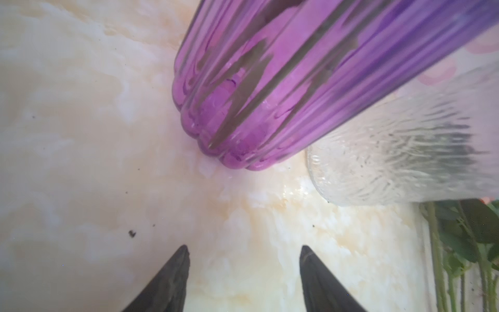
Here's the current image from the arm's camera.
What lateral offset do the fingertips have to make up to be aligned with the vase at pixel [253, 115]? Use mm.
That's 7 millimetres to the right.
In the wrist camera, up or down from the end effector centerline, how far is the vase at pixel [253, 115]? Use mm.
Estimate: 65 millimetres up.
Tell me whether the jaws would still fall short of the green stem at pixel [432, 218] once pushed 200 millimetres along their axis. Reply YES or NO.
NO
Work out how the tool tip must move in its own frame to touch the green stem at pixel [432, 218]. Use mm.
Move 284 millimetres to the right, 106 millimetres down and 128 millimetres forward.
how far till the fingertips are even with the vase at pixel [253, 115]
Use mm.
Around 29 millimetres to go.
